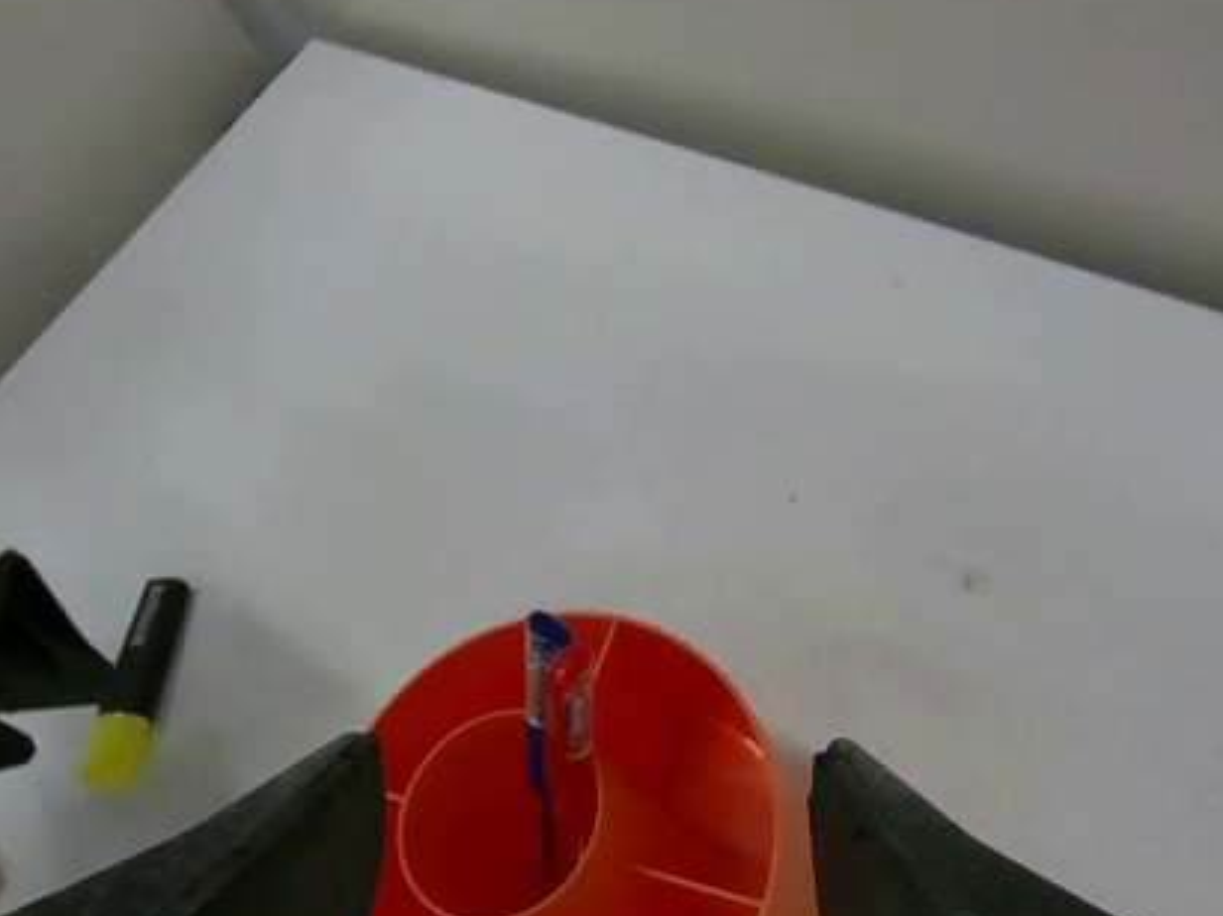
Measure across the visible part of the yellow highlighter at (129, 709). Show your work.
True span: about 10.4 cm
Opposite edges: (104, 786), (174, 577)
Apparent span = sqrt((174 - 104)^2 + (786 - 577)^2) = 220 px
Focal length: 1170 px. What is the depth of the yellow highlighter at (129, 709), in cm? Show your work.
Distance from the camera = focal length * true span / apparent span = 1170 * 10.4 / 220 = 55.3 cm
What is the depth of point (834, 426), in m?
0.487
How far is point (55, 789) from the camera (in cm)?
54.3
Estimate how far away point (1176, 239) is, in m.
0.454
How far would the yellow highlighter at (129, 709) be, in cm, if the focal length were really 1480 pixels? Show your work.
Distance from the camera = focal length * true span / apparent span = 1480 * 10.4 / 220 = 70.0 cm
